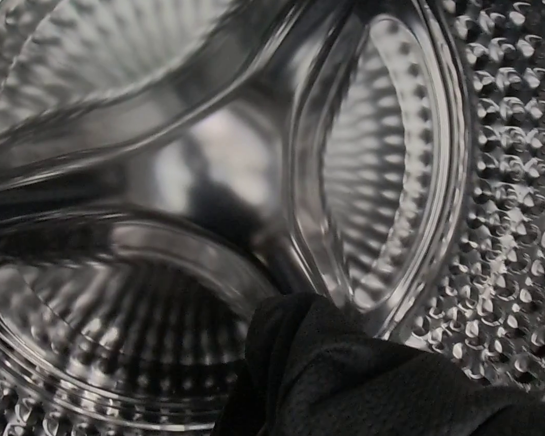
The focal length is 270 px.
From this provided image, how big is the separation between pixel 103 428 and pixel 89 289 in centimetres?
12.9

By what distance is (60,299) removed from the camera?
180mm

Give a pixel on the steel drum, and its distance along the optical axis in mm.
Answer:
(115, 89), 151 mm

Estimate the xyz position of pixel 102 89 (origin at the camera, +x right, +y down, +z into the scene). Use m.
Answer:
(-0.105, -0.084, 0.150)

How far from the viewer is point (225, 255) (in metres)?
0.196

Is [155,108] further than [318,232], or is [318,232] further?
[318,232]

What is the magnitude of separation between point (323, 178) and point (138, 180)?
0.128 meters

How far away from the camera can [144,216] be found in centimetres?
17.8

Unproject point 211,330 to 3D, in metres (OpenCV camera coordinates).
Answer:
(-0.057, 0.099, 0.223)

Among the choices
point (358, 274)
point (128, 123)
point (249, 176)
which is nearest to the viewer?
point (128, 123)

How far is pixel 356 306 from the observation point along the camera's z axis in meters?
0.251

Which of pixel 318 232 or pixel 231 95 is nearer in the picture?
pixel 231 95

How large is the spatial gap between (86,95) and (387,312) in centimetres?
32.9

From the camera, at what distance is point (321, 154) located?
7.67 inches

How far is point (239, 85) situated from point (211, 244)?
10.8 cm

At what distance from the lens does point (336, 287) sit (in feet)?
0.759

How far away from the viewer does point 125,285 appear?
0.192 metres

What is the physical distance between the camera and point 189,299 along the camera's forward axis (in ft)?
0.689
